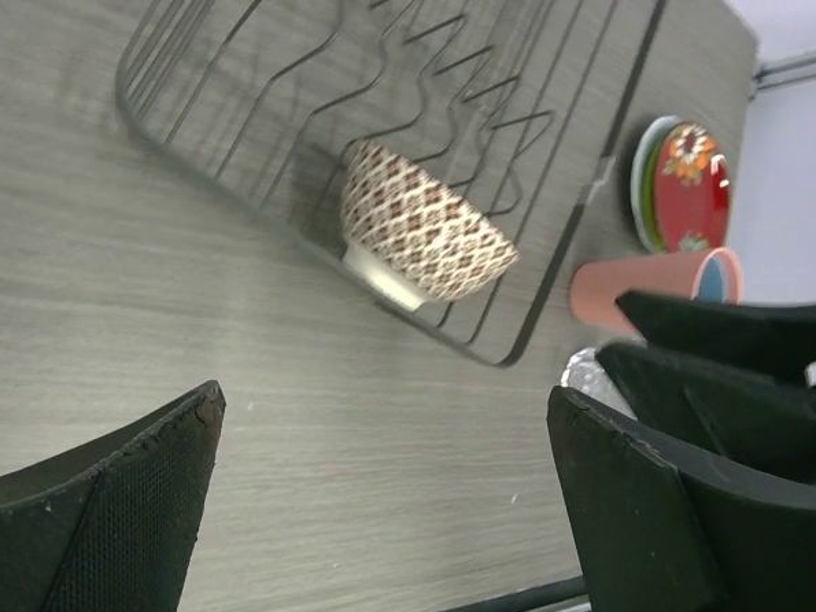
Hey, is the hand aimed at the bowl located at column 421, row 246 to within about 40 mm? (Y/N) N
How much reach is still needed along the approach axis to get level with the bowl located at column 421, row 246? 12.8 cm
